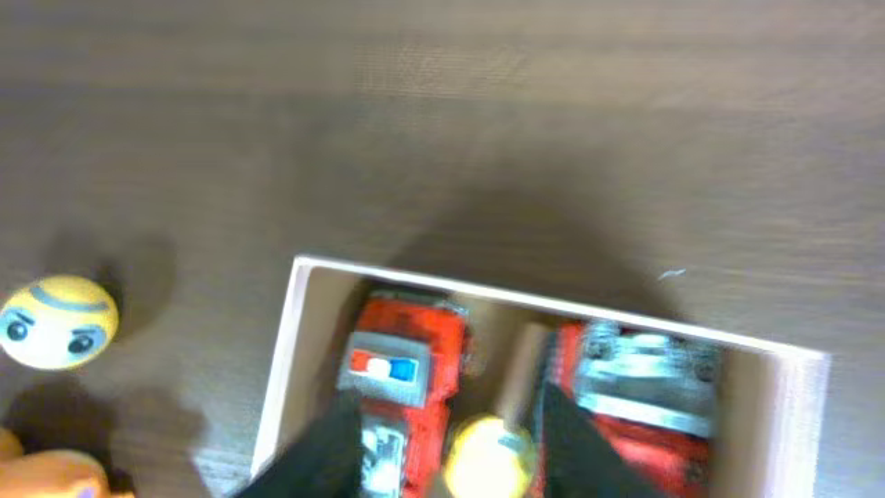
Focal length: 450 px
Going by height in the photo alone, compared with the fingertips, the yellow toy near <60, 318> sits higher.
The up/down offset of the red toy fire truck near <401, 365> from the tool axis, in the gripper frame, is 6.1 centimetres down.
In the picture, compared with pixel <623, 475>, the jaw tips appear higher.
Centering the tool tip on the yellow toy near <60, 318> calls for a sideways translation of 22.8 centimetres left.
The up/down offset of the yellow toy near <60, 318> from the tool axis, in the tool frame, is 7.9 centimetres down.
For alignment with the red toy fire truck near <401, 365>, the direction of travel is left.
